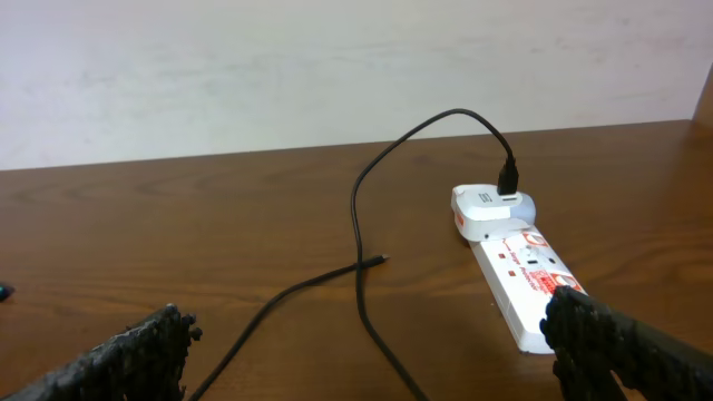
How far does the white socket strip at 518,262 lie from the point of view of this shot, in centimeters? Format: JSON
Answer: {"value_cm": 30.3}
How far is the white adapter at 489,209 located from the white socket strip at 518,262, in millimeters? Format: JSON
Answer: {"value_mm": 52}
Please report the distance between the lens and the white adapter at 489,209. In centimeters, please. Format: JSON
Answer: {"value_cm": 32.6}
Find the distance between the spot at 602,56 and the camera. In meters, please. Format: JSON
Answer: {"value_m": 0.540}
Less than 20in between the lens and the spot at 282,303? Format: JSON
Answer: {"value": true}
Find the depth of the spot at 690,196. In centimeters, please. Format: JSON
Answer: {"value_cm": 40.5}
